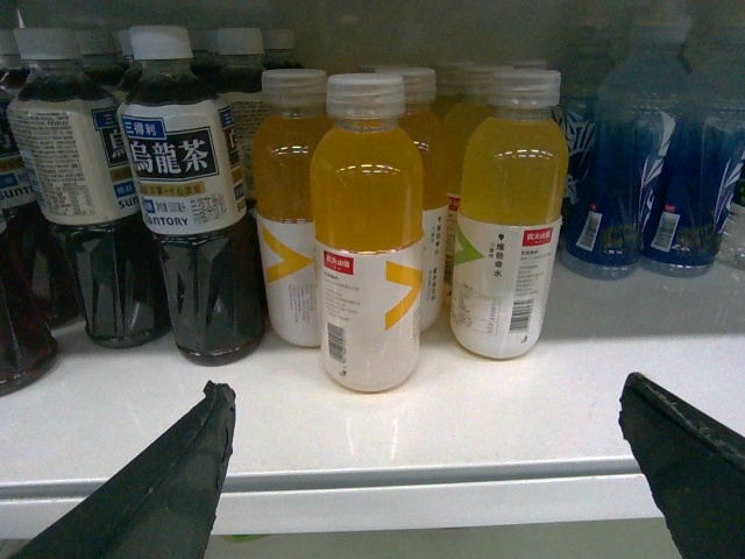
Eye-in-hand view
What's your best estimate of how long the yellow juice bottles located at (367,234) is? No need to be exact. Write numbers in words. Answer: Eighteen centimetres.
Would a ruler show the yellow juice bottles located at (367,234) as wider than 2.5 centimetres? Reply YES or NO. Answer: YES.
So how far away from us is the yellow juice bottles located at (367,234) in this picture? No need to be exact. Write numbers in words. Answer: Twenty-four centimetres.
